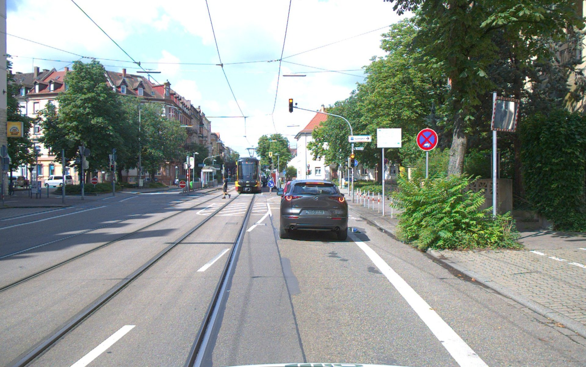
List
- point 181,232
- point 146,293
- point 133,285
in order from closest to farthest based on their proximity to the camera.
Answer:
point 146,293 → point 133,285 → point 181,232

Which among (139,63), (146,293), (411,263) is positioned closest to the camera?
(146,293)

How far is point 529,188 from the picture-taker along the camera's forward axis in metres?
14.7

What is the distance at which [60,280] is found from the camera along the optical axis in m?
7.45

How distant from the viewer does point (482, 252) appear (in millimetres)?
10724

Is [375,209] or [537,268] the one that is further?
[375,209]

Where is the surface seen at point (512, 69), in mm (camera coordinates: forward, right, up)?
(15351, 6701, 3282)

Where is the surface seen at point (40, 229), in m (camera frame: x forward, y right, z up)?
(16.10, -8.40, -1.52)

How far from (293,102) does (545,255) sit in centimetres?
2379

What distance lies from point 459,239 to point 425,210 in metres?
1.31

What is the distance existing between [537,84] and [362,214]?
8717 mm

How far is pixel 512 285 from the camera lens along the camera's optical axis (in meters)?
7.60

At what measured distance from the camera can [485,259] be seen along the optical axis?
10012 mm

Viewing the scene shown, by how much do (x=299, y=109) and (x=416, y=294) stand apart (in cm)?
2626

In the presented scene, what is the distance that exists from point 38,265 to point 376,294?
6.13m

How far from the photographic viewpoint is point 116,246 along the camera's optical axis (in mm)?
11283

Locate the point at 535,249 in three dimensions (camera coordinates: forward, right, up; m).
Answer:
(10.63, 5.12, -1.41)

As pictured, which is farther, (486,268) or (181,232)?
(181,232)

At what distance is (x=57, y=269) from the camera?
27.6 feet

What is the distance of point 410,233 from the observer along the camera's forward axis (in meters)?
12.5

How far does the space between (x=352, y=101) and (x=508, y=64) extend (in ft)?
107

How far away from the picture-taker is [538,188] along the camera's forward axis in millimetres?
14009

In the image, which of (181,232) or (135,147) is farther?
(135,147)
